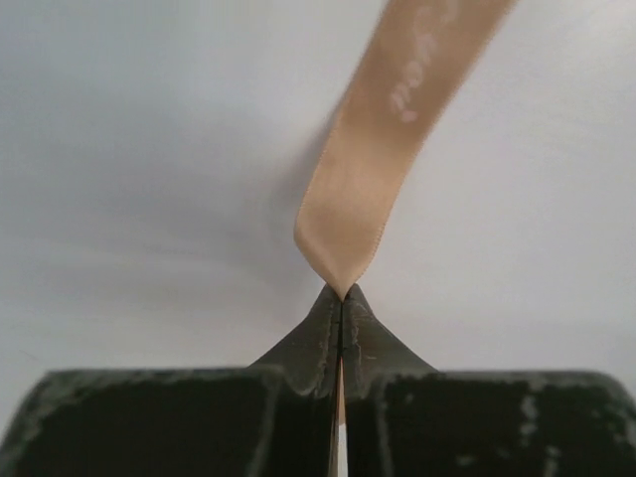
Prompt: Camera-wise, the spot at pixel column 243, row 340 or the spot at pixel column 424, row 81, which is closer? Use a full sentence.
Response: Of the spot at pixel column 243, row 340 and the spot at pixel column 424, row 81, the lower depth value goes to the spot at pixel column 424, row 81.

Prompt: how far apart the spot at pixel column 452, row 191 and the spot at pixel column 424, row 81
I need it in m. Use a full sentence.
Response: Measured point to point, the spot at pixel column 452, row 191 and the spot at pixel column 424, row 81 are 0.037 m apart.

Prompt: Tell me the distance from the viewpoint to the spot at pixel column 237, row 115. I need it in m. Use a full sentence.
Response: Measured from the camera, the spot at pixel column 237, row 115 is 0.123 m away.

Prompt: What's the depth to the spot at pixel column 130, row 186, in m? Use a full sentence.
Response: From where the picture was taken, the spot at pixel column 130, row 186 is about 0.145 m away.

